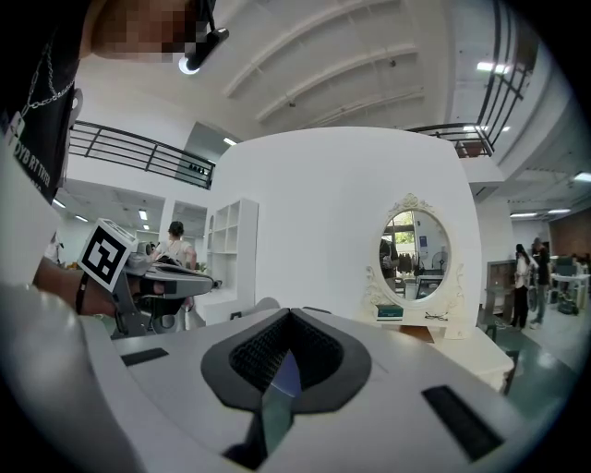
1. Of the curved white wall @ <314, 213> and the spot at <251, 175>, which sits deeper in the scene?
spot at <251, 175>
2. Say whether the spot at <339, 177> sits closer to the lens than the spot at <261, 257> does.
yes
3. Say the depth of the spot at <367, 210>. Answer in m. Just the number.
0.93
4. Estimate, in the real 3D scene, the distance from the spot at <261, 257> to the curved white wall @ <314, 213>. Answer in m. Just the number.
0.77
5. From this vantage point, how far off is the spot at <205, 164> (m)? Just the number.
3.27
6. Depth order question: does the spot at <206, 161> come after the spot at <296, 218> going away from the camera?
yes
